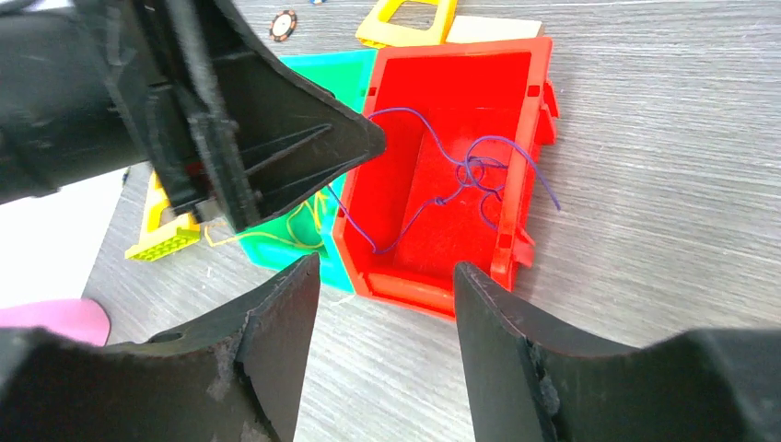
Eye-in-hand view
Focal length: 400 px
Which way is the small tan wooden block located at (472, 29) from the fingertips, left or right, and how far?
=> right 0.069 metres
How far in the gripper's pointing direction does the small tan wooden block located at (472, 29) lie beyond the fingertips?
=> 0.253 metres
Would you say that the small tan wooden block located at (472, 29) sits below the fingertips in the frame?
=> no
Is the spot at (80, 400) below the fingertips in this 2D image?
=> yes
